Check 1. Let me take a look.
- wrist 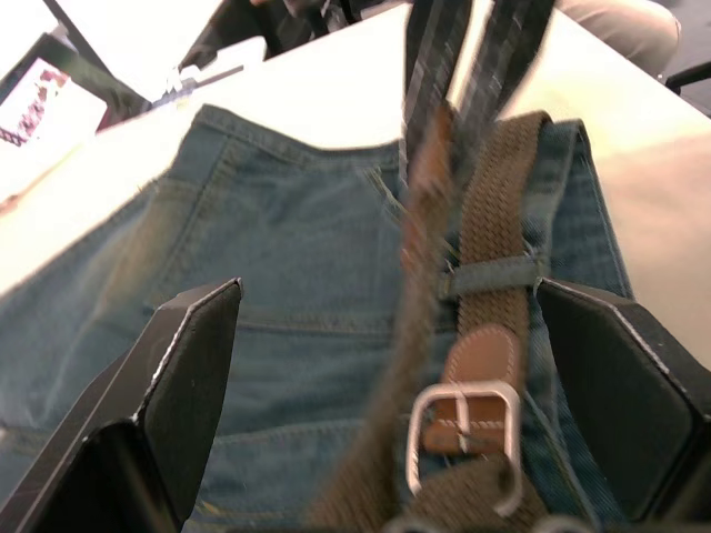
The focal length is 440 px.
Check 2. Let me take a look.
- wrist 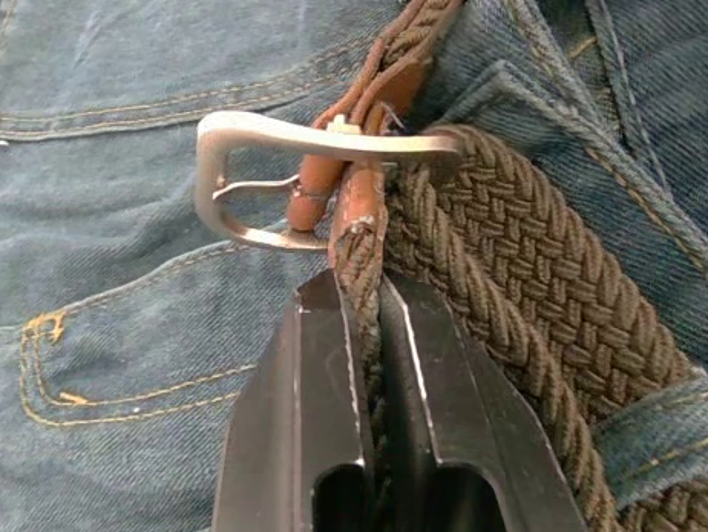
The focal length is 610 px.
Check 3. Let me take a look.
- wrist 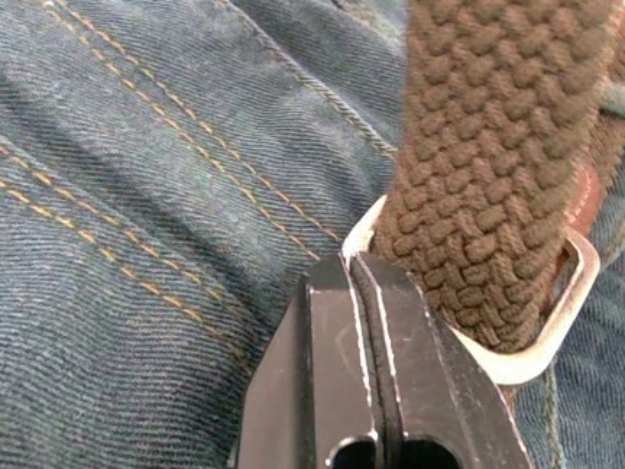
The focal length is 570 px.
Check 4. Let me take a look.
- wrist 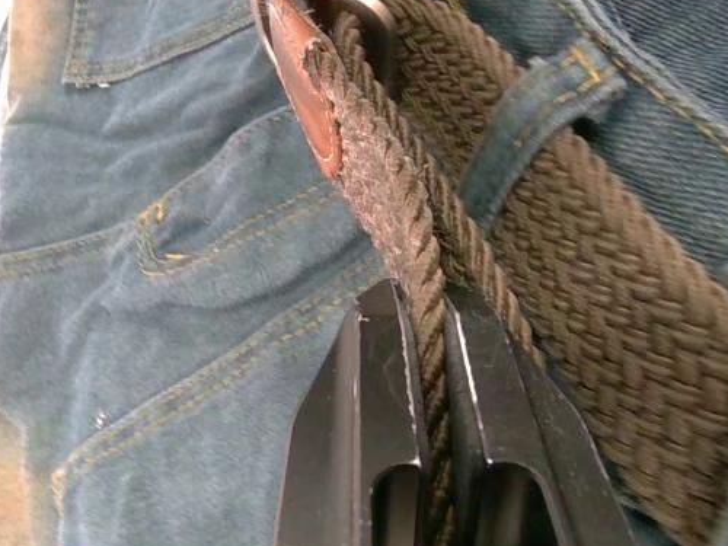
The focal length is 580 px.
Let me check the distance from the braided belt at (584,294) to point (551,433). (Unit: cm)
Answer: 3.4
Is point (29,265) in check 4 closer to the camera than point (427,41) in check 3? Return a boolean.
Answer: false
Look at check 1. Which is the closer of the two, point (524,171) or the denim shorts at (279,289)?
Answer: point (524,171)
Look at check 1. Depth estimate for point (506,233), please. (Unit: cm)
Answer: 19.1
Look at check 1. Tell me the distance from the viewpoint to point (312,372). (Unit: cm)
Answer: 22.9
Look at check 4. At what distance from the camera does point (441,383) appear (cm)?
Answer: 7.1
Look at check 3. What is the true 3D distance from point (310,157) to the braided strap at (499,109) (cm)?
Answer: 5.1
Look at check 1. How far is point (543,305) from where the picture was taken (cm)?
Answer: 9.9
